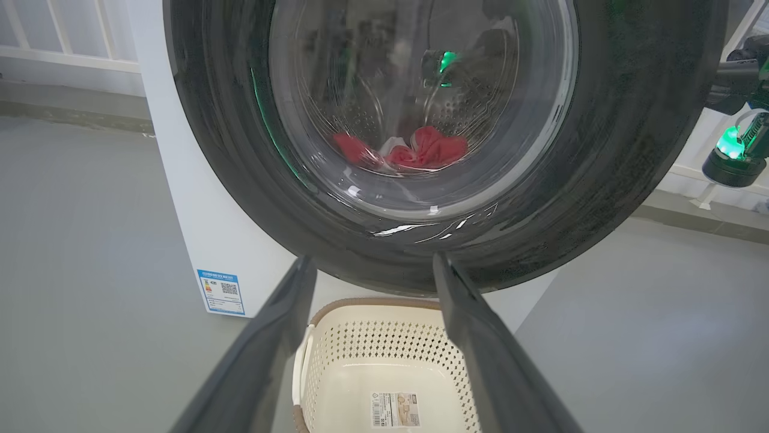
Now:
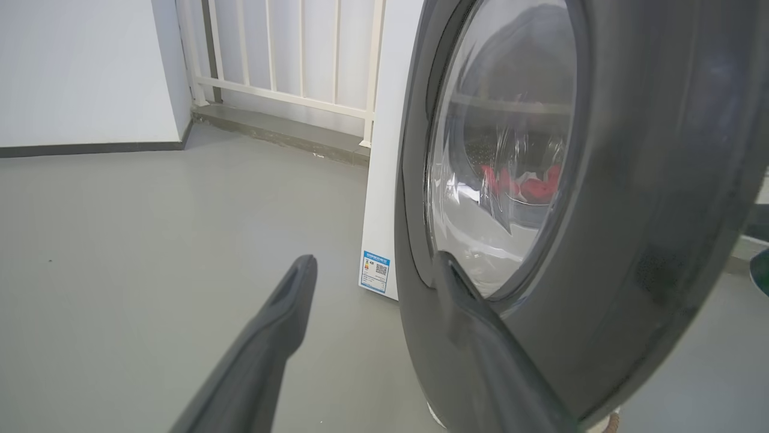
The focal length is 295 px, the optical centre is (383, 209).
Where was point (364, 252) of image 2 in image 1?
[198, 272]
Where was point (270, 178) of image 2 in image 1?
[76, 177]
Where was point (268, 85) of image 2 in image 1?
[58, 47]
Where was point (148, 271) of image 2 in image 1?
out of view
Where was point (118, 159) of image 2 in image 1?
out of view
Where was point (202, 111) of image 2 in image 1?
out of view
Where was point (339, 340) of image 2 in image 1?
[178, 401]
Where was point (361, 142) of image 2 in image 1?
hidden
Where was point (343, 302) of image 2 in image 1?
[185, 341]
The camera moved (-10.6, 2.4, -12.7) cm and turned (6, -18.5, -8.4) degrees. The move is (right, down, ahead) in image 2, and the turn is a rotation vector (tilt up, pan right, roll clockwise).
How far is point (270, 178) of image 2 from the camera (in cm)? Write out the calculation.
Same point in image 1: (76, 177)
Lens distortion: too large to triangulate
Depth ~ 114.3 cm
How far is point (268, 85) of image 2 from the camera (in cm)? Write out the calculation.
Same point in image 1: (58, 47)
Lens distortion: too large to triangulate
Depth ~ 134.1 cm
